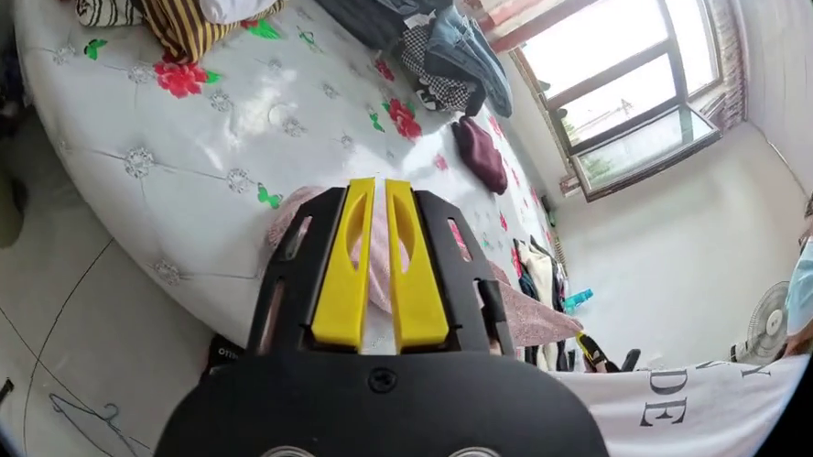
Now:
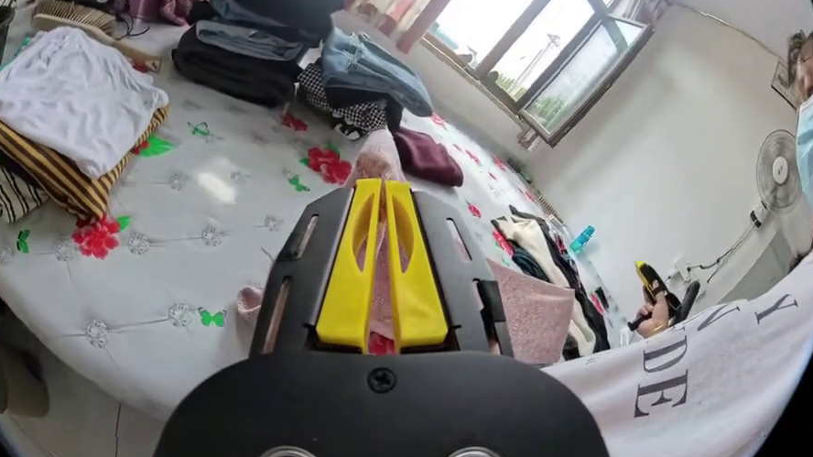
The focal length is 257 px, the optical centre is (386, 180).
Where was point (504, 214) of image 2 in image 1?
[524, 239]
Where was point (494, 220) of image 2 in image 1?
[516, 239]
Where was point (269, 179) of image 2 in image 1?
[354, 105]
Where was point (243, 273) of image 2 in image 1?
[310, 171]
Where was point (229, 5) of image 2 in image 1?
out of view
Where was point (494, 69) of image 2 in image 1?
[565, 107]
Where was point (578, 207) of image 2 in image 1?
[586, 268]
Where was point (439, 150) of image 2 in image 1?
[495, 154]
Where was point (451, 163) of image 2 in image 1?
[501, 171]
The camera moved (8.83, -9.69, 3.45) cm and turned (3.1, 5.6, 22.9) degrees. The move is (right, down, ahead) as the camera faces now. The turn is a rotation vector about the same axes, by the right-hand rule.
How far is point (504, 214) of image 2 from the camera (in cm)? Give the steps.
Same point in image 1: (524, 239)
Lens distortion: too large to triangulate
Depth ≈ 150.2 cm
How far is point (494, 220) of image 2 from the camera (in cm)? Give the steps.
Same point in image 1: (516, 239)
Lens distortion: too large to triangulate
Depth ≈ 130.9 cm
